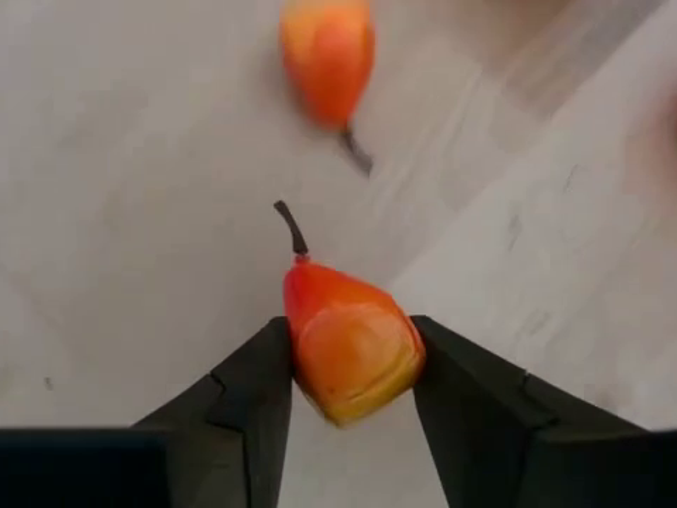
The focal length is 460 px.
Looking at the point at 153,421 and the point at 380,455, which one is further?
the point at 380,455

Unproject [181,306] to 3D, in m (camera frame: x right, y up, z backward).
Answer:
(-0.049, -0.016, -0.137)

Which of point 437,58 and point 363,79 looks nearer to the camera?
point 363,79

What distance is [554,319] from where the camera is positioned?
0.479 feet

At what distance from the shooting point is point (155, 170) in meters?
0.14

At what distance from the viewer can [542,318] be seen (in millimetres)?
146

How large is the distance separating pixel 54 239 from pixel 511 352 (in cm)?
14.7

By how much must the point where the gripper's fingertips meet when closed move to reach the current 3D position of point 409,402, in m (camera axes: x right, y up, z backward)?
(0.019, -0.026, -0.030)

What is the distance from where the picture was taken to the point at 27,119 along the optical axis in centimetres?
14.1

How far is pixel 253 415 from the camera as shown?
0.06 meters

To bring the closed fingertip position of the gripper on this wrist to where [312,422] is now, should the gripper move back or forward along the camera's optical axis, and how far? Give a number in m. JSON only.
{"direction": "forward", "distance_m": 0.027}

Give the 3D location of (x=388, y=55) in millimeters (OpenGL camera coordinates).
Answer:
(16, 66, -153)

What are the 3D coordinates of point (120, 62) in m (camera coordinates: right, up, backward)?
(-0.073, 0.064, -0.146)

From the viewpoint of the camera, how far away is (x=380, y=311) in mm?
94

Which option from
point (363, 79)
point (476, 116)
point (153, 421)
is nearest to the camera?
point (153, 421)

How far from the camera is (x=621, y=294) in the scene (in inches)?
5.85

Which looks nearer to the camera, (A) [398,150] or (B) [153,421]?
(B) [153,421]

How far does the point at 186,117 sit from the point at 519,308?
122 mm

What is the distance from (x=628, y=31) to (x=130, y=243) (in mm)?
179

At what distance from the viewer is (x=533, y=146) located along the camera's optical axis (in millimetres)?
152

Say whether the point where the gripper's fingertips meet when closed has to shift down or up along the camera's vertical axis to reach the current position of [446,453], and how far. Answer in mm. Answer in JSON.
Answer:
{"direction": "down", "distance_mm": 18}

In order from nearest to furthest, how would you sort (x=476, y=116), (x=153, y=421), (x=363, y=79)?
(x=153, y=421) < (x=363, y=79) < (x=476, y=116)

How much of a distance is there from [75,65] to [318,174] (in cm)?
8.9

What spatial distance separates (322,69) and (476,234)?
69 millimetres

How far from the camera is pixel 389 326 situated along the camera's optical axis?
0.09 meters

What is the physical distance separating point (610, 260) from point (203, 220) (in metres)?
0.13

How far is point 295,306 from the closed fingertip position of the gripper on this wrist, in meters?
0.02
